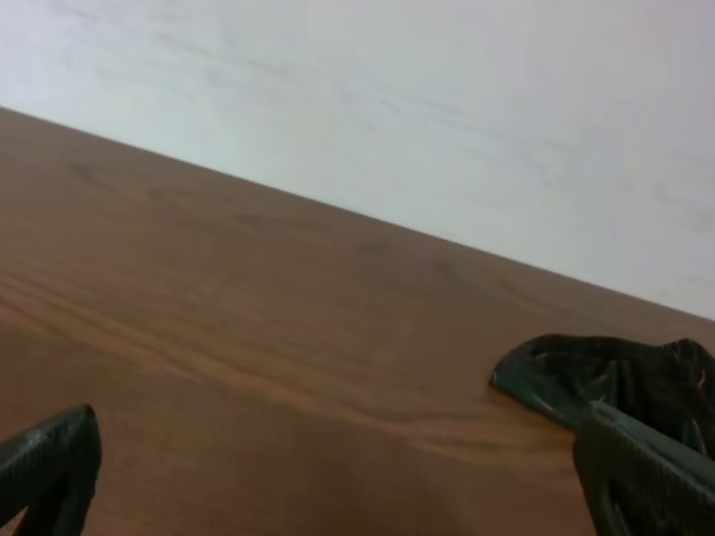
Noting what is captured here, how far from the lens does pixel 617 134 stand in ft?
1.79

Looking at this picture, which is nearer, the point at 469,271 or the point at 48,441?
the point at 48,441

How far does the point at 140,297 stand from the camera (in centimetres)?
36.5

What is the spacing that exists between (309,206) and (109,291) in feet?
0.91

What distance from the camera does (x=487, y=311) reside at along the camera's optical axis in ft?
1.63

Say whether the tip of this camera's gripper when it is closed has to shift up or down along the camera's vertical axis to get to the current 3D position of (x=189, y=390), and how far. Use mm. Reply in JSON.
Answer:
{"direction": "down", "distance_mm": 44}

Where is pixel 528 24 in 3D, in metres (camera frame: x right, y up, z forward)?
(0.175, 0.251, 0.503)

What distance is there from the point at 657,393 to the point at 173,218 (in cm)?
44.8

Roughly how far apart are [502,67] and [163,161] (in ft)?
1.34

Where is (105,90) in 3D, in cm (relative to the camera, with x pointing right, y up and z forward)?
(-30.7, 21.7, 56.9)

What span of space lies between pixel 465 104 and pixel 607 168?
0.18m

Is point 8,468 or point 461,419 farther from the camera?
point 461,419

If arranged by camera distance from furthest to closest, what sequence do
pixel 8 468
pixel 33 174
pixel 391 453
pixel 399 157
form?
pixel 399 157 → pixel 33 174 → pixel 391 453 → pixel 8 468

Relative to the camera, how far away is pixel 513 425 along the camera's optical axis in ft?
1.20

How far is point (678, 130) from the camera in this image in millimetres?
537

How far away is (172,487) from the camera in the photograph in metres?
0.25

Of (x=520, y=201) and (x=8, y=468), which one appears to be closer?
(x=8, y=468)

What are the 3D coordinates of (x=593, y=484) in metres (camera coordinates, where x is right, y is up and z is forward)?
(0.043, -0.039, 0.090)

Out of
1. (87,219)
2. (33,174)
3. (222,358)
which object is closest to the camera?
(222,358)

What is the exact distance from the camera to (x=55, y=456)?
0.08m

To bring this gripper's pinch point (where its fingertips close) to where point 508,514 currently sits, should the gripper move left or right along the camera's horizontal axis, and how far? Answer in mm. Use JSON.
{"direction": "right", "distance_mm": 97}

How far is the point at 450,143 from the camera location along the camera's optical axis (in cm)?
56.4

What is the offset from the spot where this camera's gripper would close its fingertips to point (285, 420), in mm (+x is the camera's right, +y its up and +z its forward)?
(-41, -63, 212)

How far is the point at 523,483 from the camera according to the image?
0.32 meters

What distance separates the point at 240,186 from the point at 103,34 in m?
0.23

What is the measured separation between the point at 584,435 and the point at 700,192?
0.60m

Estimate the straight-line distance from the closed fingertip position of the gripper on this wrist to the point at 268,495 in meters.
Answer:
0.19
